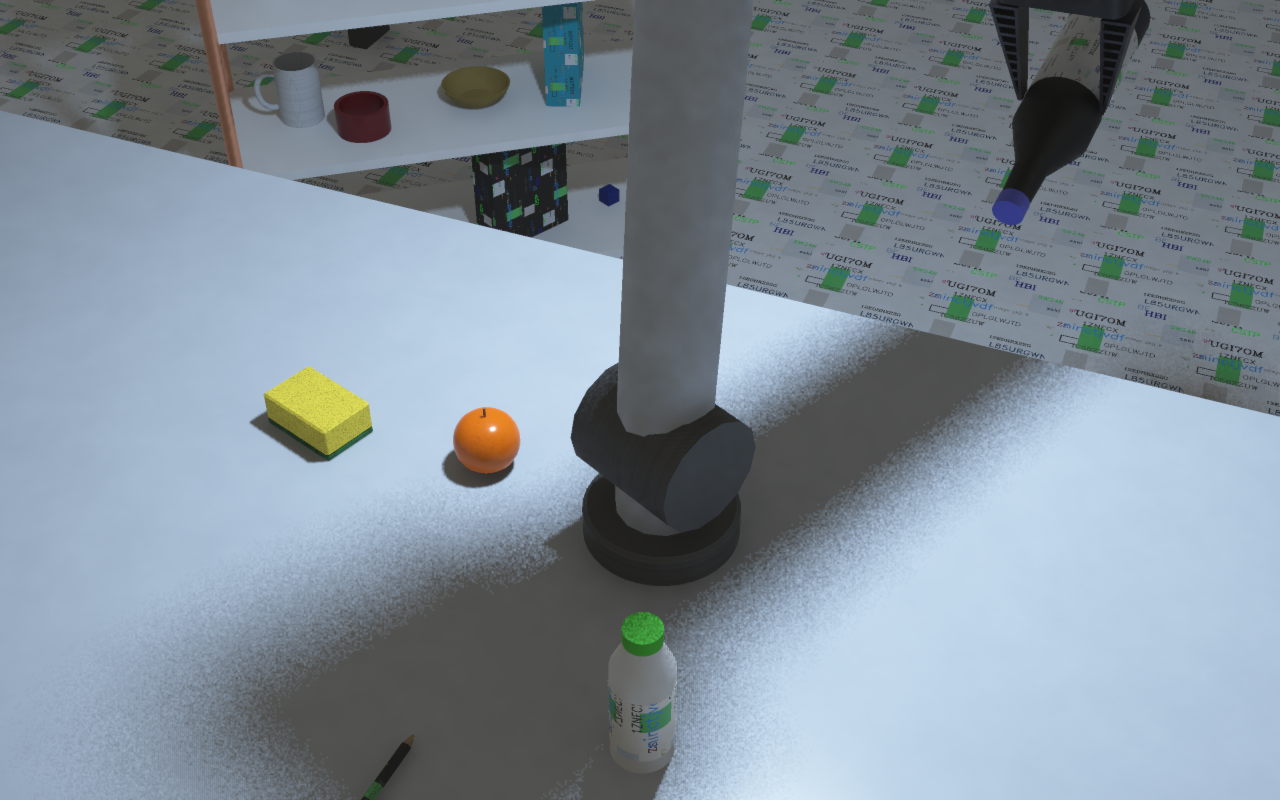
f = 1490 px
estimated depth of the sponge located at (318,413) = 1.38m
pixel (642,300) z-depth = 1.12m
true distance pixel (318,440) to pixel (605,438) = 0.31m
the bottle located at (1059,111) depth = 1.39m
